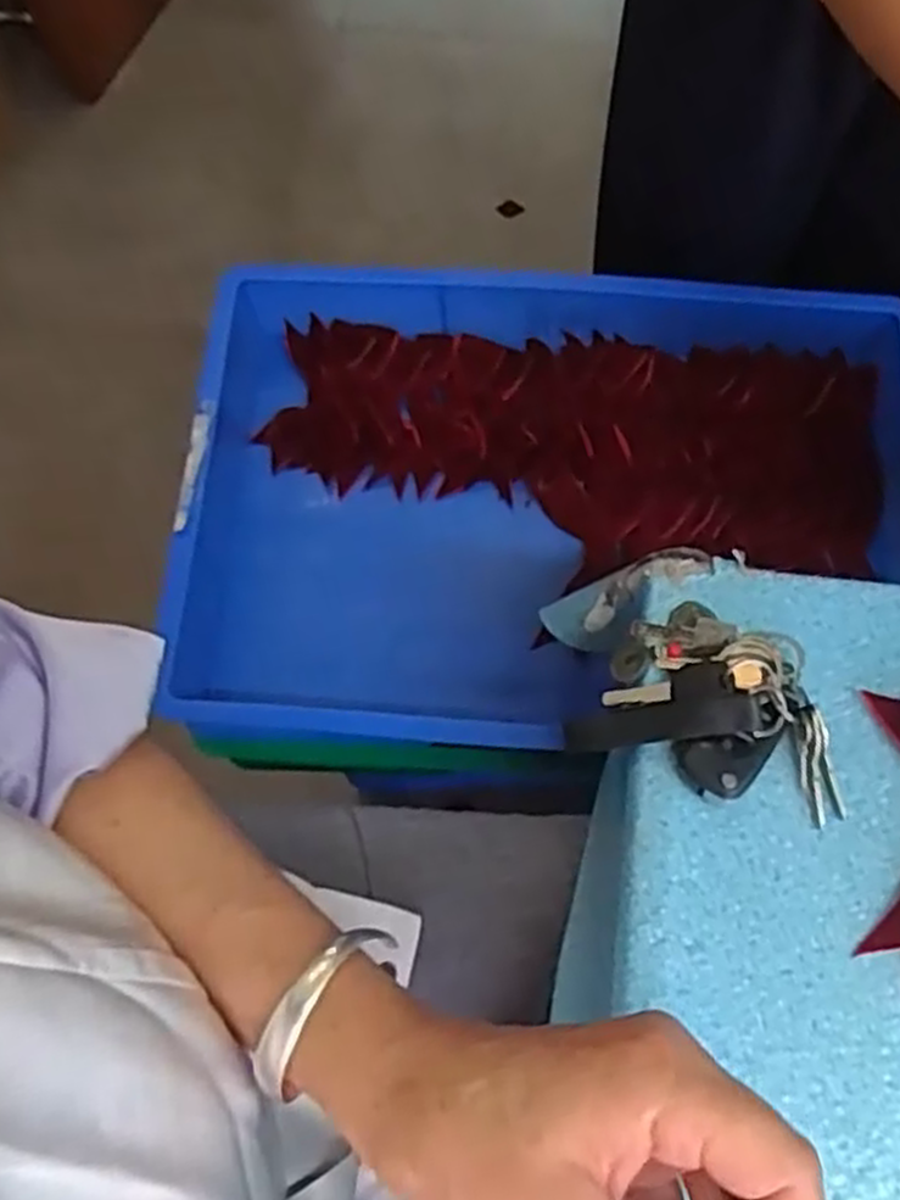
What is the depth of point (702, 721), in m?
0.44
